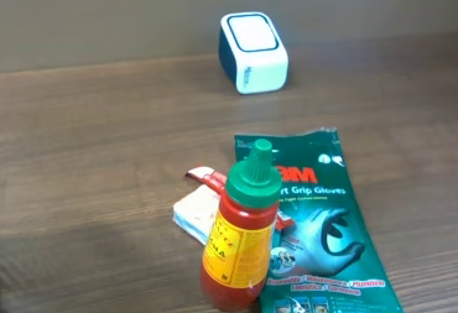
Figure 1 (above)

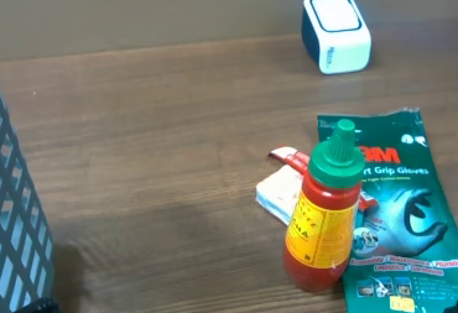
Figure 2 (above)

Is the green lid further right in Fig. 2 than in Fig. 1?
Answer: Yes.
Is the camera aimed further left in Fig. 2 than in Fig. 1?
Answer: Yes.
